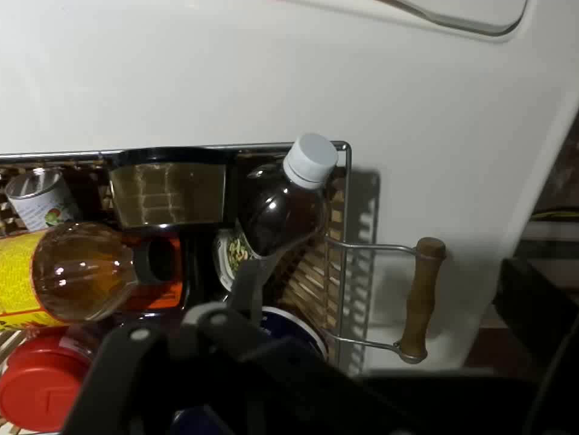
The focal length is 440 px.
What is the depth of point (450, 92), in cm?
38.7
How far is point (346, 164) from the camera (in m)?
0.344
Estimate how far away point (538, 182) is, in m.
0.437
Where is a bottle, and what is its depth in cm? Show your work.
Location: (52, 277)
Endpoints: (41, 230), (58, 326)
Size in the image = sqrt((58 - 41)^2 + (326 - 230)^2) = 97 px
True size: about 6.4 cm
Depth = focal length * true size / size in the image = 440 * 6.4 / 97 = 29.0 cm
